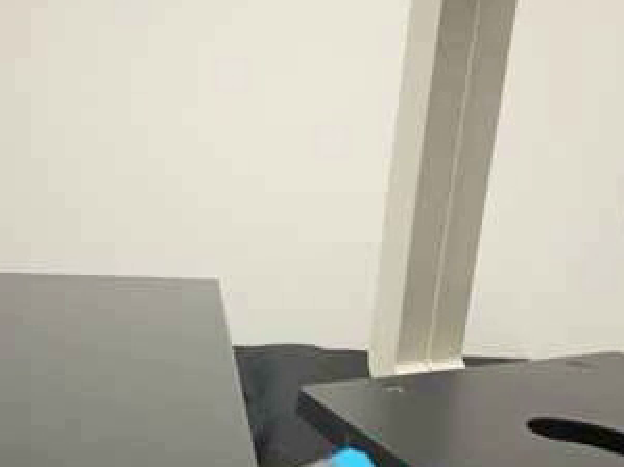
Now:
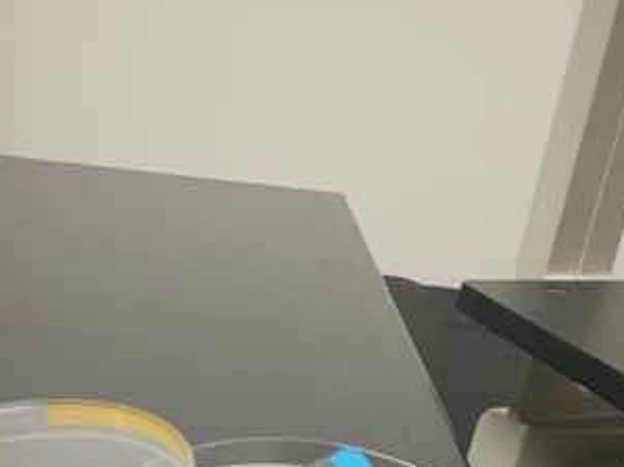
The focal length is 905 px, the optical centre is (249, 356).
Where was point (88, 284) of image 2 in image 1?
out of view
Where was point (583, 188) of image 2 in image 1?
[419, 280]
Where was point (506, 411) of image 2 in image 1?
out of view
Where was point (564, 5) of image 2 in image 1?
hidden
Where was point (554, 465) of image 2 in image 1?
out of view
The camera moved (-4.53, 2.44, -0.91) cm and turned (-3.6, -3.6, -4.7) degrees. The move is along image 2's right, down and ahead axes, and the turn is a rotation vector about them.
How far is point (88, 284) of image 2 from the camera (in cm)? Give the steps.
In image 1: out of view, so can't triangulate
Depth by eye ≈ 41.1 cm
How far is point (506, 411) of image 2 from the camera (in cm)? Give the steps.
In image 1: out of view, so can't triangulate
Depth by eye ≈ 42.2 cm
